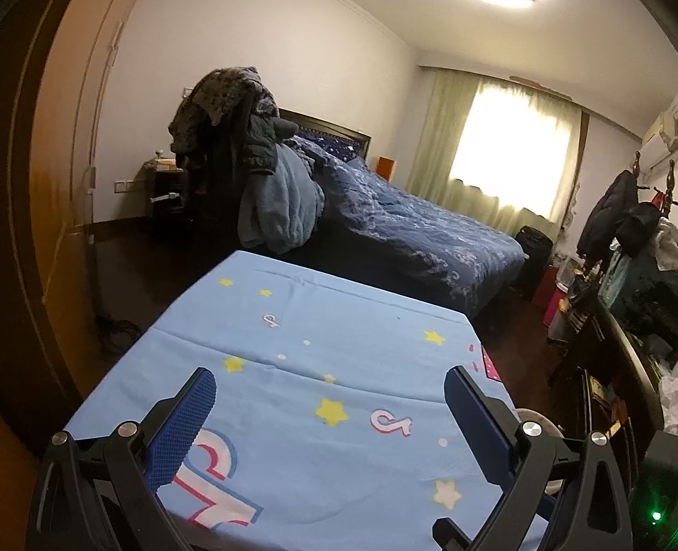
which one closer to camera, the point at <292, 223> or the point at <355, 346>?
point at <355, 346>

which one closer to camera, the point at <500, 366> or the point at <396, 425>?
point at <396, 425>

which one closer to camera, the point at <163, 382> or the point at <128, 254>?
point at <163, 382>

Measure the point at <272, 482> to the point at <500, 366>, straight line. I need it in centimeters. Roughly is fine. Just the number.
160

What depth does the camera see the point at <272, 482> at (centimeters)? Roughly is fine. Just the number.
20

